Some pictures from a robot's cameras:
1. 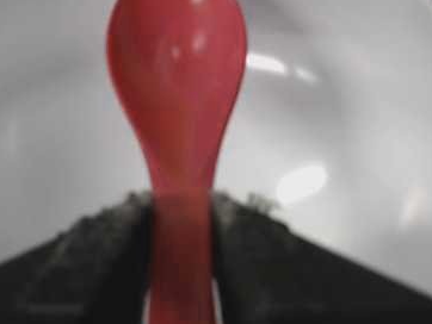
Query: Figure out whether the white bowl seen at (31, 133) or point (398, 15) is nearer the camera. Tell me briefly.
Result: Point (398, 15), it seems.
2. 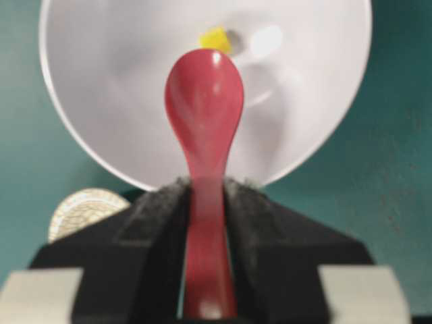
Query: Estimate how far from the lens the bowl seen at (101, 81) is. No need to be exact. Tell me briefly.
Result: About 0.22 meters.
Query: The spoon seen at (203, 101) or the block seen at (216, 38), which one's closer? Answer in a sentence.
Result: The spoon is nearer the lens.
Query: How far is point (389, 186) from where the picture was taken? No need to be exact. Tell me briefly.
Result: Maybe 0.25 meters.
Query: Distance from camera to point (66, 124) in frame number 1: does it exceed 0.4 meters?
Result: no
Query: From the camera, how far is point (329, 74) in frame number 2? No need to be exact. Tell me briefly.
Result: Somewhere near 0.21 meters.
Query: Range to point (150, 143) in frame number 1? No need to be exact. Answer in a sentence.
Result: That's 0.17 meters.
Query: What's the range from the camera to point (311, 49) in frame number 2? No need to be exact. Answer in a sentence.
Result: That's 0.23 meters.
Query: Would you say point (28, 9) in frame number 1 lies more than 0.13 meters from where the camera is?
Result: yes
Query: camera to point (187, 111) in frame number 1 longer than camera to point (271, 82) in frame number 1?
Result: no
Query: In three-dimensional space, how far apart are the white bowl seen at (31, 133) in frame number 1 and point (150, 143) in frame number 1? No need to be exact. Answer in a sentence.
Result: They're about 0.08 meters apart.
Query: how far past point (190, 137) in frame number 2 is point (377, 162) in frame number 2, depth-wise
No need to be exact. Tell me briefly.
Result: Around 0.07 meters deeper.
